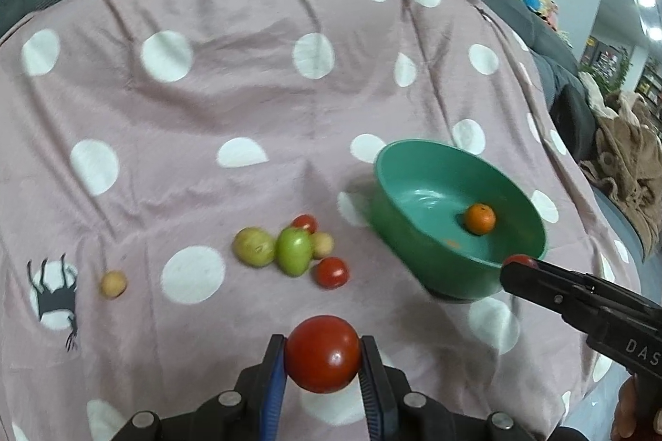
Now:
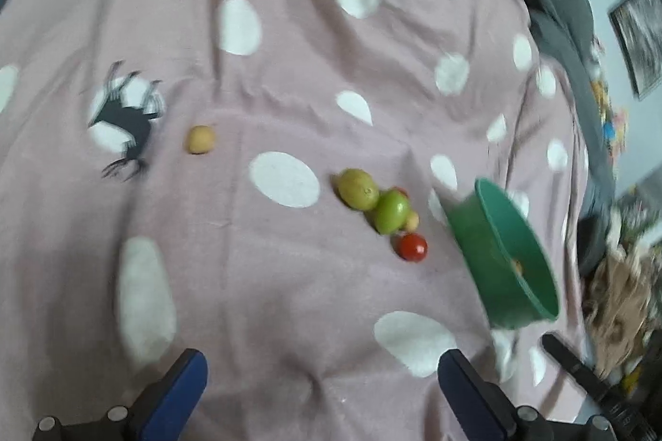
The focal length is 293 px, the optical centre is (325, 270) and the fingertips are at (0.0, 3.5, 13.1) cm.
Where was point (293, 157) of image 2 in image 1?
[195, 246]
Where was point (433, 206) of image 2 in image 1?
[346, 210]
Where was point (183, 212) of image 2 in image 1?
[123, 355]
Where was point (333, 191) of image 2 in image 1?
[237, 259]
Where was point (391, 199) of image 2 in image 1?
[285, 240]
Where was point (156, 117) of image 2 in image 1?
[76, 285]
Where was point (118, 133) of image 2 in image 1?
[60, 313]
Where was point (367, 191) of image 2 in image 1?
[259, 249]
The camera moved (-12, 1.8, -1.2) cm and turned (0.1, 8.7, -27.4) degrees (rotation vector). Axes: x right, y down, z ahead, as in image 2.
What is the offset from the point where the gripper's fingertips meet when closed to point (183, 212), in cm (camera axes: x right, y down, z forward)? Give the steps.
Match in image 1: (123, 355)
Lens distortion: too large to triangulate
Depth by eye ≈ 18.5 cm
Right of the camera ≈ -9.9 cm
Down from the camera ≈ -4.1 cm
Offset = (right, down, depth) − fingertips = (-9.9, -4.1, 18.5) − (0.0, 3.5, 13.1) = (-9.9, -7.6, 5.4) cm
Would closing now pinch that exact spot? no
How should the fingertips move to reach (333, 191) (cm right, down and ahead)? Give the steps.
Match in image 1: (237, 259)
Lens distortion: small
Corrected for the turn = (237, 259) rotated by (-0.1, -8.7, 27.4) degrees = (204, 207)
Shift in x = 204 − 333 = -129 px
Pixels from centre = 204 − 325 = -121 px
Depth = (focal length × move right − pixels from centre × move ahead) ÷ shift = (293 × (-12) − (-121) × (-1.2)) ÷ (-129) = (-3516 − 145.2) ÷ (-129) = -3661.2 ÷ (-129) = 28.4 cm
Right of the camera ≈ 0.8 cm
Down from the camera ≈ -7.9 cm
Offset = (right, down, depth) − fingertips = (0.8, -7.9, 28.4) − (0.0, 3.5, 13.1) = (0.8, -11.4, 15.3) cm
Would closing now pinch that exact spot? no
